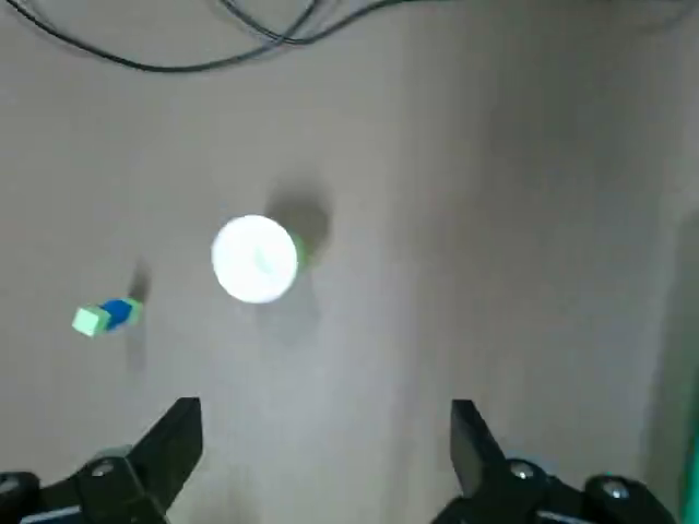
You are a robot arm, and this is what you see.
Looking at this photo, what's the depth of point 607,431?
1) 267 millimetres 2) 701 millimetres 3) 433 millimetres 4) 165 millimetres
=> 3)
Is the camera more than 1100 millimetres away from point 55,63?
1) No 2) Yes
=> 1)
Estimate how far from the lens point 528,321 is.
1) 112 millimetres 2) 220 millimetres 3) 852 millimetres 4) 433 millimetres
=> 4)
